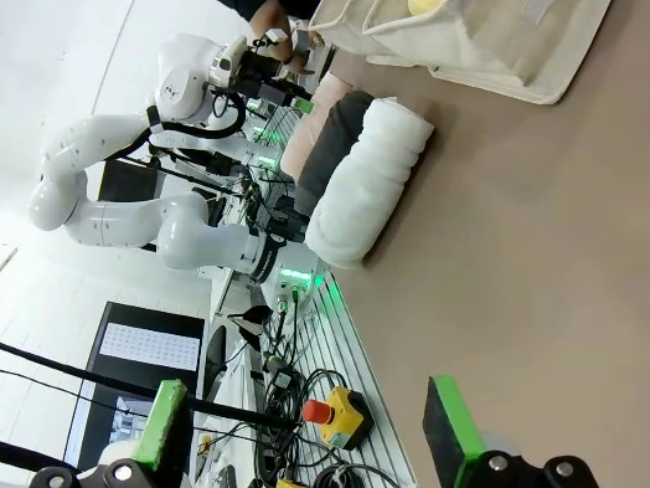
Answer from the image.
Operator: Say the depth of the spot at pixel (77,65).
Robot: 3.841 m
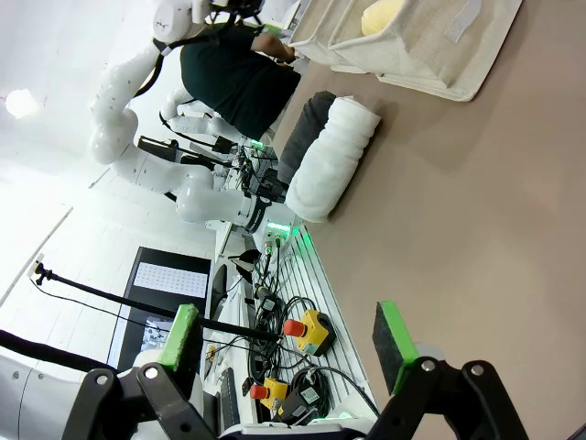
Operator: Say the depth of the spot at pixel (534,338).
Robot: 0.194 m
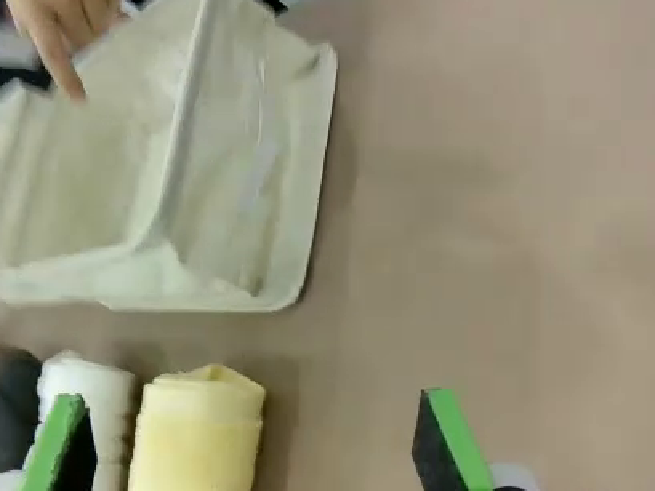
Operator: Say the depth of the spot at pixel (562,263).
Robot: 0.296 m
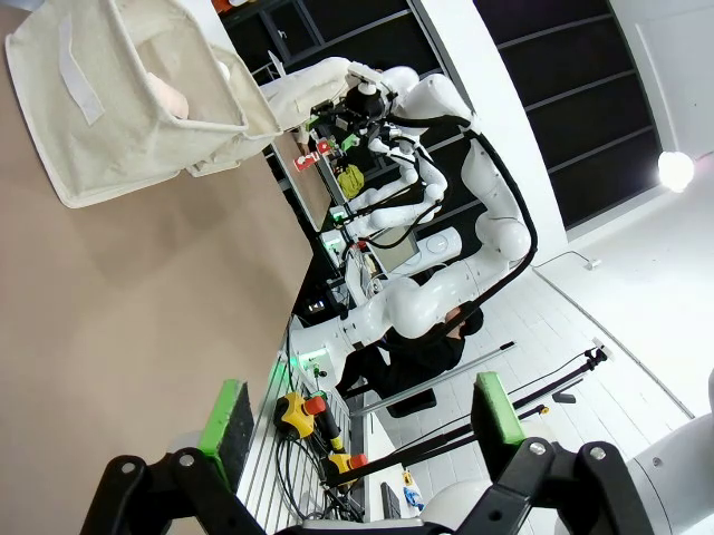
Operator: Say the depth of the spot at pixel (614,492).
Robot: 0.078 m
